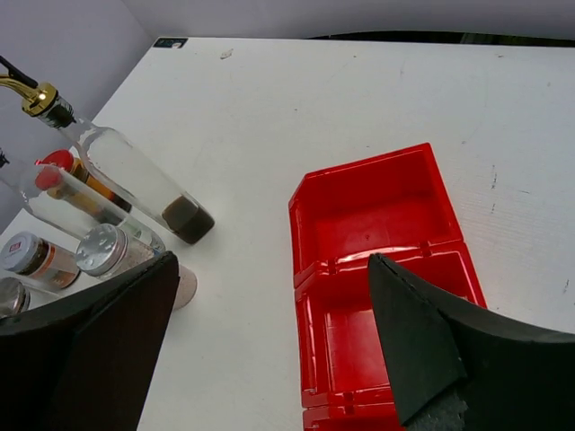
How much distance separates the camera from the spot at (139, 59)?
Around 895 millimeters.
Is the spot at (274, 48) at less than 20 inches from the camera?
No.
